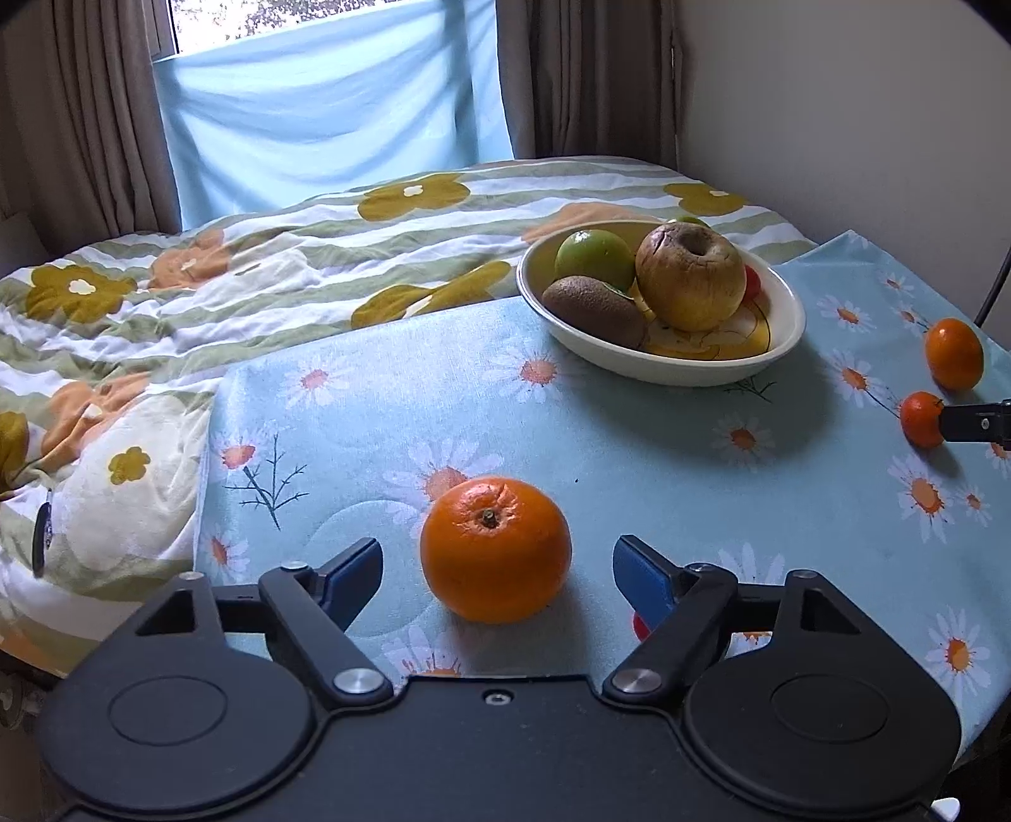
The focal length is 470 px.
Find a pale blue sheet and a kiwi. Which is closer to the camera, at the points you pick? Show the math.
Pale blue sheet: at (359, 98), depth: about 112.6 cm
Kiwi: at (591, 306), depth: about 24.7 cm
Compare the depths: 24.7 < 112.6
Closer to the camera: kiwi
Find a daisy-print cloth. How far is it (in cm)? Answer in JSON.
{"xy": [774, 472], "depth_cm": 21.5}
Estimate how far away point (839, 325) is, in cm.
30.1
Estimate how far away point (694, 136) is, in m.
1.149
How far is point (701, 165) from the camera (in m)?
1.181
